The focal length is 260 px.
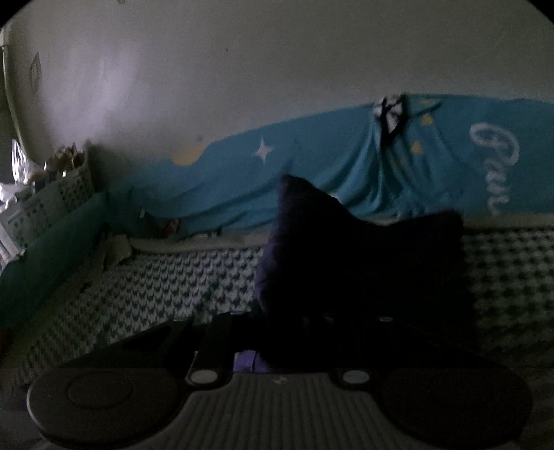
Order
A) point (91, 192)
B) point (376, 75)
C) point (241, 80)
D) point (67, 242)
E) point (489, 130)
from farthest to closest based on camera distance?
point (91, 192), point (67, 242), point (241, 80), point (376, 75), point (489, 130)

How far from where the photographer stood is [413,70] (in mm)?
302

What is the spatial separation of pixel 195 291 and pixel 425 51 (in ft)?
1.688

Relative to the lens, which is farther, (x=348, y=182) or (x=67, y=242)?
(x=67, y=242)

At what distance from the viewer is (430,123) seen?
276 millimetres

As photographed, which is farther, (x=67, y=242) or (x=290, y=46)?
(x=67, y=242)

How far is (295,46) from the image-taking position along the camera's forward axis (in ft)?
1.144

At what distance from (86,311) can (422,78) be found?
0.716 meters

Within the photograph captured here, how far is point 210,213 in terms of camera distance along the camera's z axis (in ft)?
1.534

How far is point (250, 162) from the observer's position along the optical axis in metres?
0.405

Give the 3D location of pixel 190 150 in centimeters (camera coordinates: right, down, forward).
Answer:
(-17.6, -18.5, 48.0)

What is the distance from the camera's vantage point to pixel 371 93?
1.151 ft

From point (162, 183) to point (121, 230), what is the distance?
20.3 centimetres

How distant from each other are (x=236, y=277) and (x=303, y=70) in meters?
0.353

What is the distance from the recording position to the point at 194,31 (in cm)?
37.3

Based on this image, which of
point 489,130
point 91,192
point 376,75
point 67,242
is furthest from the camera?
point 91,192

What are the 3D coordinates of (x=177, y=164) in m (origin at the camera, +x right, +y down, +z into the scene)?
(-0.204, -0.157, 0.483)

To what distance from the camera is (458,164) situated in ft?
0.895

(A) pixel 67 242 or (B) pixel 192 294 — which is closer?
(B) pixel 192 294

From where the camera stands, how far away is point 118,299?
1.298 ft

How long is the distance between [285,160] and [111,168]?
0.599 metres

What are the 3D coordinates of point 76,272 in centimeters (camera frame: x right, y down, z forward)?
(-49.1, 7.3, 49.0)

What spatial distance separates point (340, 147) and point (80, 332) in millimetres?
520
